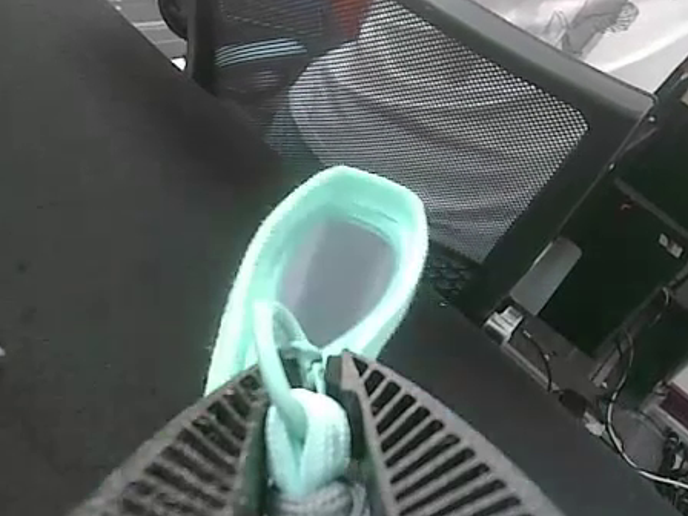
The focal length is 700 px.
- What depth does the camera see pixel [681, 321] at? No need to be exact. Don't use digits.
- one hundred seventy-one centimetres
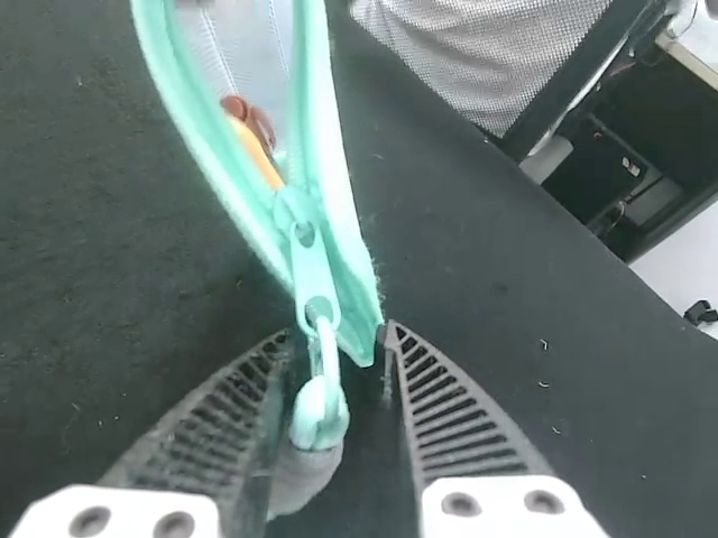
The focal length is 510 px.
- What depth does the camera see pixel [244, 285] at? No need to be exact. Don't use digits.
- twenty-nine centimetres
